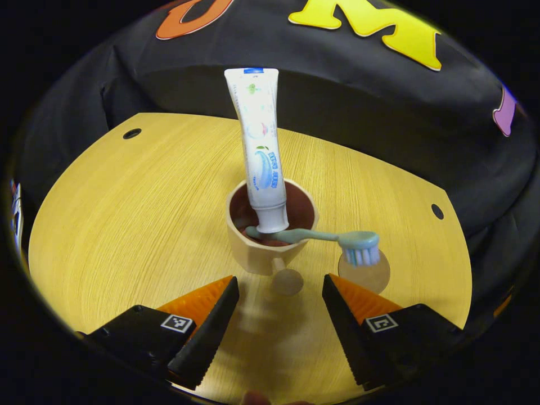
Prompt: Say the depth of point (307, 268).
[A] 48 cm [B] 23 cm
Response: [B] 23 cm

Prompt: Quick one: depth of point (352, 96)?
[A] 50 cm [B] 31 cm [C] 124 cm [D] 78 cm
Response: [B] 31 cm

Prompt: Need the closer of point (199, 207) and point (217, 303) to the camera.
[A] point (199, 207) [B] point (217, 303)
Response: [B] point (217, 303)

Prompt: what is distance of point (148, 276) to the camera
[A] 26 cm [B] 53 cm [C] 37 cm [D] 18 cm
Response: [D] 18 cm

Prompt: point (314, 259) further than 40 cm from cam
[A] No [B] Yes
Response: [A] No

